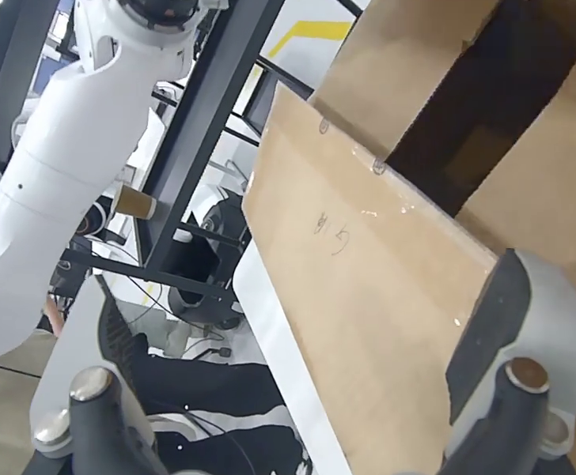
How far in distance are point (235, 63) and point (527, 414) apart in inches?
28.87

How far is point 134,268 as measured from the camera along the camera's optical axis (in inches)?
29.83

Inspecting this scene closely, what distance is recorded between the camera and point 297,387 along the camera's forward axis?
0.468 metres

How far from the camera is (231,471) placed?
43.73 inches

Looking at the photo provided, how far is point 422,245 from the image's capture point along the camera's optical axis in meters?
0.156

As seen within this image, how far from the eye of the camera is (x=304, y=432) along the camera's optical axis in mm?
439

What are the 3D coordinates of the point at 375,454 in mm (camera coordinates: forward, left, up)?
(150, -33, -89)

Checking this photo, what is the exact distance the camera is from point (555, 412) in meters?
0.073

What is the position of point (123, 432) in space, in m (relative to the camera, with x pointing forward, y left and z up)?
(0.073, 0.031, -0.038)

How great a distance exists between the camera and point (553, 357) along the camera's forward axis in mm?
73

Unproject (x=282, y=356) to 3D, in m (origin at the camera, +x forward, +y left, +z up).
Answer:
(0.512, 0.014, -0.168)

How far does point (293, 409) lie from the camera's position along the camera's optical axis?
466mm

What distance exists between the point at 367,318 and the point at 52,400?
0.126m

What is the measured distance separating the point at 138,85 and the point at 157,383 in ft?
2.957

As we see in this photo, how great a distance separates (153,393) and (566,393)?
113.3 cm

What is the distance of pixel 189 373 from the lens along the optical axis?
3.635ft

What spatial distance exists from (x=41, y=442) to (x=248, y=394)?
120.2cm
